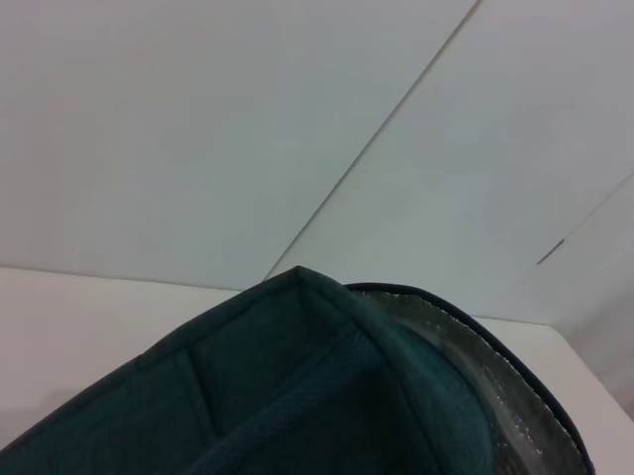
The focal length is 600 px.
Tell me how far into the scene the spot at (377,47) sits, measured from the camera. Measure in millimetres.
Approx. 398 millimetres
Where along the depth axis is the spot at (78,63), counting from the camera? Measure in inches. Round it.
Approx. 13 inches
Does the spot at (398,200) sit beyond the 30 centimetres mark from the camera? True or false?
True
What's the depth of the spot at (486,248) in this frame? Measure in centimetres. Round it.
Approx. 67 centimetres
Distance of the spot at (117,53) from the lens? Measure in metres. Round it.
Approx. 0.33 metres
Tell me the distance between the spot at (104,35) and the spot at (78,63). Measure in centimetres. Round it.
Approx. 2 centimetres
